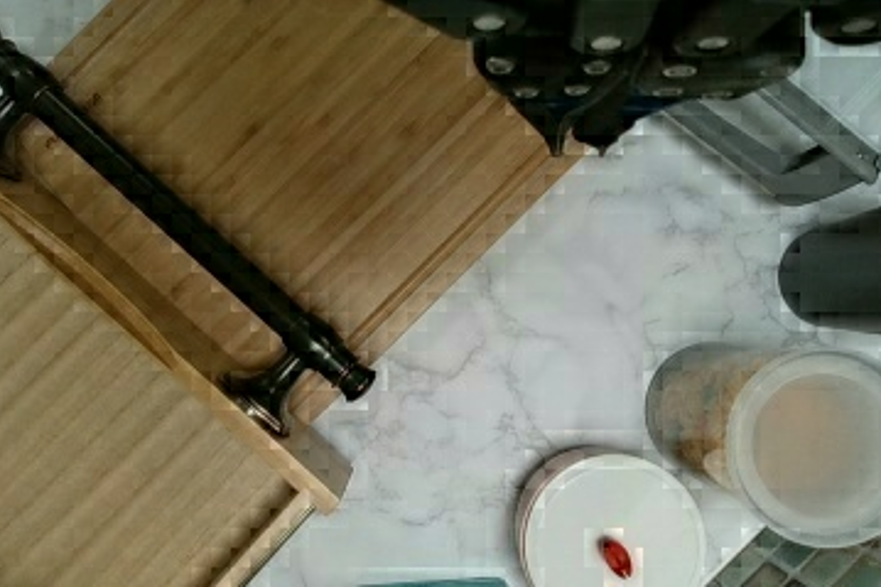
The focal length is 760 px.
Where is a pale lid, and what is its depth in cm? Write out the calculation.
Position in the image: (813, 440)
Edges: (827, 349), (827, 546)
Span in the image = 546 − 349 = 197 px
True span ≈ 9.7 cm
Depth = focal length × true span / span in the image = 760 × 9.7 / 197 = 37.4 cm
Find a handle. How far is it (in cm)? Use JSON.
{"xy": [160, 219], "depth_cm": 45.2}
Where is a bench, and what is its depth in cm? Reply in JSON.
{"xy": [536, 330], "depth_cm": 53.9}
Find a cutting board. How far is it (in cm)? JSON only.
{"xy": [315, 155], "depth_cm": 52.1}
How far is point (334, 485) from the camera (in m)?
0.440
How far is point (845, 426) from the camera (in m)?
0.390
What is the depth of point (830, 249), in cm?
48.9
